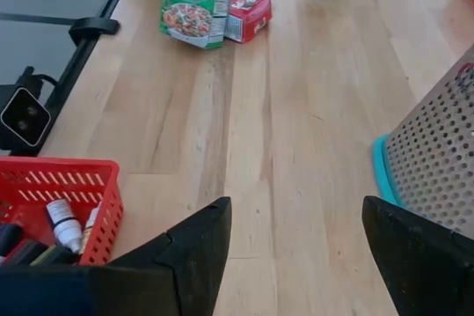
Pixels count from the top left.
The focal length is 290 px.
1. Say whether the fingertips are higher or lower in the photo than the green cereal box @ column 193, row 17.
In the photo, the fingertips appear lower than the green cereal box @ column 193, row 17.
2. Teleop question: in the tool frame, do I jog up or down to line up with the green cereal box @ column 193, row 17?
The gripper should go up.
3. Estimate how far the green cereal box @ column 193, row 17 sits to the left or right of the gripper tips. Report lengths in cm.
About 10.1 centimetres to the left, I think.
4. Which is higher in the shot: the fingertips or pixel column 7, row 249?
The fingertips are higher in the shot.
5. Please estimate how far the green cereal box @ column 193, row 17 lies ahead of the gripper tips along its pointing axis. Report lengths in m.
Estimated 0.284 metres.
